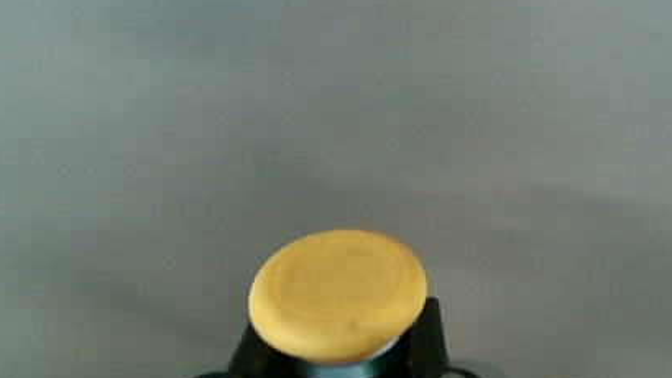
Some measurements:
Could you tell me whether the button would fit into a gap 2.4 inches wide?
Yep
